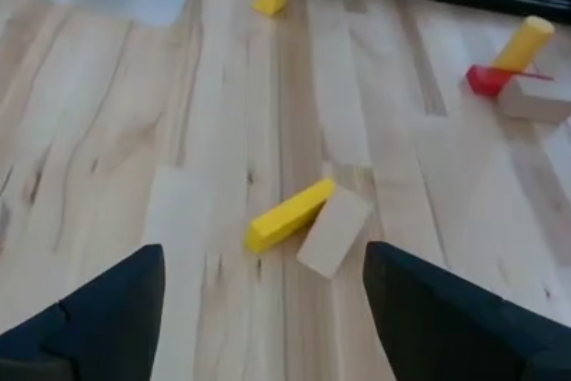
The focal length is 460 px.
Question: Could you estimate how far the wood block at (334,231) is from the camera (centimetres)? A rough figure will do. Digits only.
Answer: 32

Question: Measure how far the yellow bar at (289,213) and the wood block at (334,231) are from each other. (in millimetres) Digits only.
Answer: 34

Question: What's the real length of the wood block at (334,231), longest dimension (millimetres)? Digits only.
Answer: 59

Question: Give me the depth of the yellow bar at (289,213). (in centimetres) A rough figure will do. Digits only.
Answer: 31

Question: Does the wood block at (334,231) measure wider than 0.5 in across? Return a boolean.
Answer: true

